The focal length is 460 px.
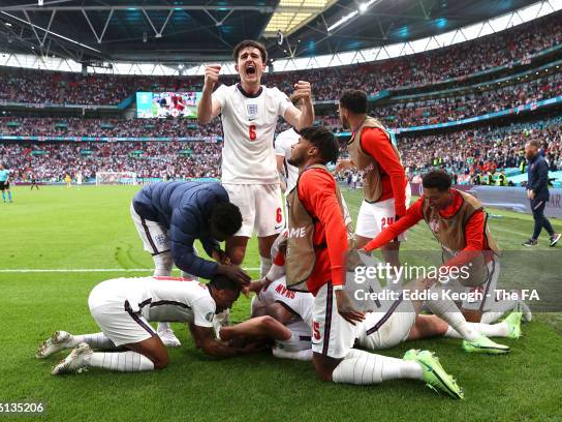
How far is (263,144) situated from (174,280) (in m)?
1.60

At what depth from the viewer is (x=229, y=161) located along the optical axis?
4458 mm

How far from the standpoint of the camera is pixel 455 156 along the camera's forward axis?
41048 millimetres

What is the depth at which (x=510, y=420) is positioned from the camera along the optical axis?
108 inches

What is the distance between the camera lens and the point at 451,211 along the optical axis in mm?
3952

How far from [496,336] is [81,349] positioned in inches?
139

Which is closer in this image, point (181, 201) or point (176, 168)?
point (181, 201)

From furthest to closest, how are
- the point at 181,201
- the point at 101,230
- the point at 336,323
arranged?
the point at 101,230 > the point at 181,201 > the point at 336,323

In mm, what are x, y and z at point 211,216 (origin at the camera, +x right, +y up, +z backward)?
(-546, -44, -3581)

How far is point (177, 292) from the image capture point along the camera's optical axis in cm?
362

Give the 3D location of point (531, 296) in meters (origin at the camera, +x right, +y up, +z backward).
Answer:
(2.62, -0.89, -4.76)

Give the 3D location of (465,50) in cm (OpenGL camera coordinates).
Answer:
(1978, 1723, -4885)

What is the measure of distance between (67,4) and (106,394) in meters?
38.1

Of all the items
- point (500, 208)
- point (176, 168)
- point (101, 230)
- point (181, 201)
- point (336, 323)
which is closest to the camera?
point (336, 323)

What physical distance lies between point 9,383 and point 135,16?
42.0 meters

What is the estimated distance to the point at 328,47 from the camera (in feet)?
178

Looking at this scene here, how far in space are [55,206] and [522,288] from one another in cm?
2001

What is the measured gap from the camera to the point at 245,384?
3.31 m

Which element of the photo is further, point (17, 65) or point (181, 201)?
point (17, 65)

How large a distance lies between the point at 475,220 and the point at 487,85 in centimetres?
4783

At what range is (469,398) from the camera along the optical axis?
3038 mm

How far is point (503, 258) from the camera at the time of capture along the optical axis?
6.30 metres

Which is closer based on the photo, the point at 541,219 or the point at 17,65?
the point at 541,219
